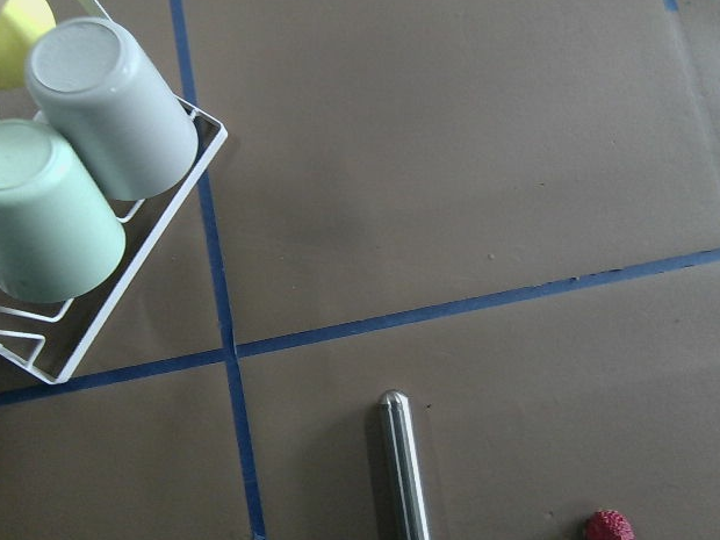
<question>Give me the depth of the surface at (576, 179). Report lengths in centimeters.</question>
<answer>42.4</answer>
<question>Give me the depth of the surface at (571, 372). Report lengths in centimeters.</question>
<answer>40.0</answer>
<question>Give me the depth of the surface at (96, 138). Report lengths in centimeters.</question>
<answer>28.0</answer>
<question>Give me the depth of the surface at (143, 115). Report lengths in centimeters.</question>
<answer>28.3</answer>
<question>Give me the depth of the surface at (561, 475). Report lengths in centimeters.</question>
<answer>38.7</answer>
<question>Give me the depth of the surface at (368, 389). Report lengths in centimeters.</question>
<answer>39.5</answer>
